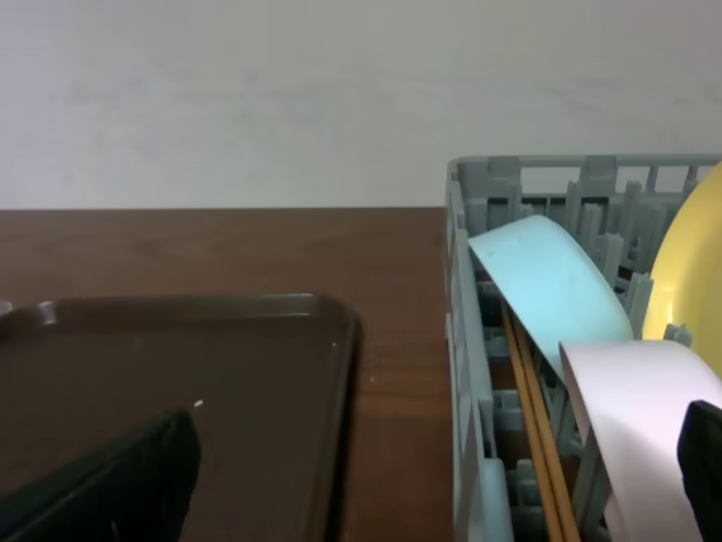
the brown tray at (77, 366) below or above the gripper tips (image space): Above
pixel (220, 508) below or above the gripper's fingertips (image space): Below
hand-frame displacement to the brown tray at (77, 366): Left: 26.3 centimeters, down: 14.5 centimeters and forward: 22.4 centimeters
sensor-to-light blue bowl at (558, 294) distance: 24.7 centimeters
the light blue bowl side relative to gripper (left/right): Right
